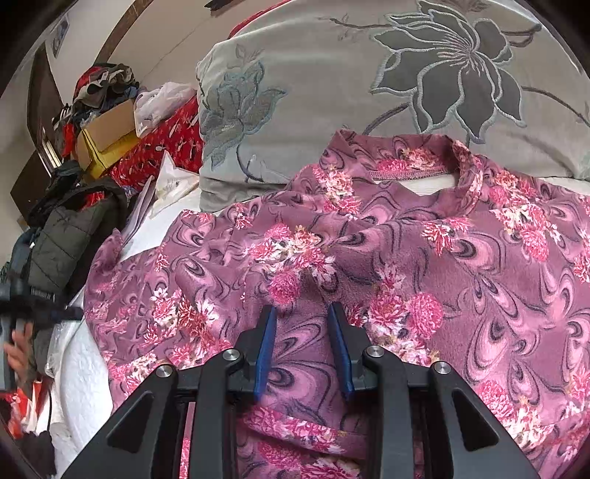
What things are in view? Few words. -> Floral garment, embroidered pillow, gripper jaws, cardboard box, plastic bags, piled clothes, part of a hand
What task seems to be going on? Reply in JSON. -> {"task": "handling or folding a garment"}
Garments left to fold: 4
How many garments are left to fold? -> 4 garments
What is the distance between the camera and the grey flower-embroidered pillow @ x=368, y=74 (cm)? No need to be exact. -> 16 cm
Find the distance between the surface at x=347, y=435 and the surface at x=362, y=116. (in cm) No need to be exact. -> 23 cm
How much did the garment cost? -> I can't tell its price from the photo.
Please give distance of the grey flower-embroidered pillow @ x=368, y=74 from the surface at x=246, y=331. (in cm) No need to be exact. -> 23 cm
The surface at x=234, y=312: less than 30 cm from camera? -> Yes
